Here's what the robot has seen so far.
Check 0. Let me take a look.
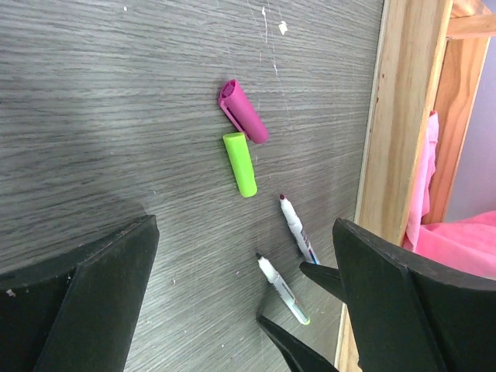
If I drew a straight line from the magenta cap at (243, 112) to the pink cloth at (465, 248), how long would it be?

That's roughly 11.4 inches.

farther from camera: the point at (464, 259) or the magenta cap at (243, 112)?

The point at (464, 259) is farther.

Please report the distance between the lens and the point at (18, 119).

Around 4.0 inches.

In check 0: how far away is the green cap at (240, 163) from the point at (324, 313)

The distance is about 10.1 inches.

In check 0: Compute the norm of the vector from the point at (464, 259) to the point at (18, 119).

About 14.5 inches, straight-line.

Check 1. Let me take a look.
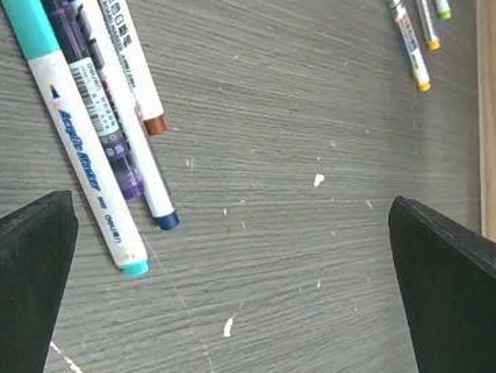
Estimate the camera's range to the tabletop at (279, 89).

Looks like 11.6 inches.

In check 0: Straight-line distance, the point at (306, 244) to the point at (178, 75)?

Best guess: 6.9 inches.

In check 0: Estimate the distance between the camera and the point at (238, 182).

Close to 7.2 inches.

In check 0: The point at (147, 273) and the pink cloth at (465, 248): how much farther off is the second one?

The pink cloth at (465, 248) sits 6.9 inches further back.

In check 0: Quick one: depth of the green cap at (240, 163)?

Around 6.8 inches.

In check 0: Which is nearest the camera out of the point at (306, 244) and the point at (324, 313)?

The point at (306, 244), I think.

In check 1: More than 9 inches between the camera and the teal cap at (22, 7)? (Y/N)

N

